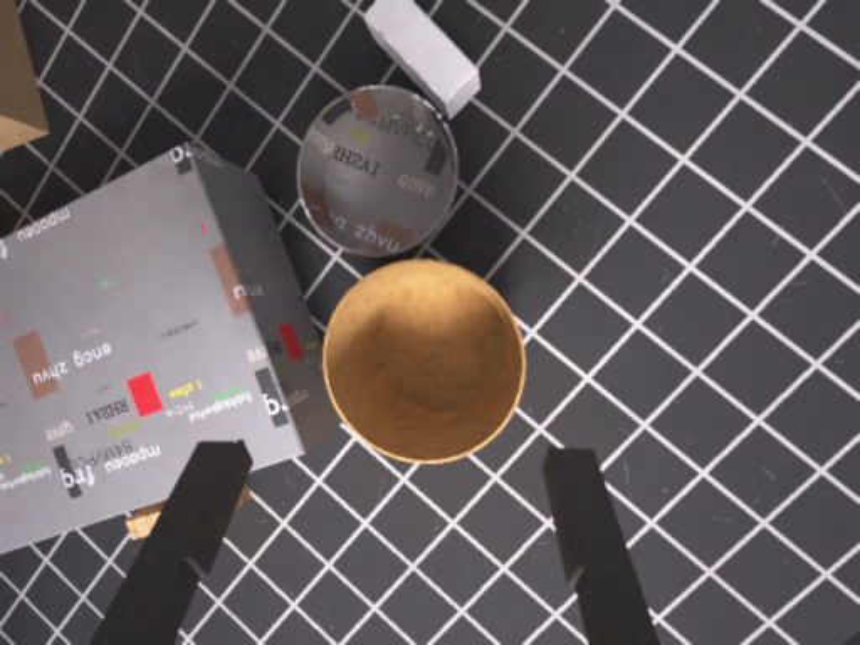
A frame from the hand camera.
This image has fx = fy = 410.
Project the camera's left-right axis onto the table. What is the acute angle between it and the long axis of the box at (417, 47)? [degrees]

48

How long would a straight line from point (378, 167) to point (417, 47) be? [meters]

0.048

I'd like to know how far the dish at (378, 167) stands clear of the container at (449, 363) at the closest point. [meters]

0.009

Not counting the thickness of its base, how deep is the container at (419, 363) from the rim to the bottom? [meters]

0.046

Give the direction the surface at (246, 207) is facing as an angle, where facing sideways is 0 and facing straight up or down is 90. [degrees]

0

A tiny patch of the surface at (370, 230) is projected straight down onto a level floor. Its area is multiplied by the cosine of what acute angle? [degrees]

0

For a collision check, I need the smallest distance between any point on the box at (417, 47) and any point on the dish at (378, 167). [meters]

0.005

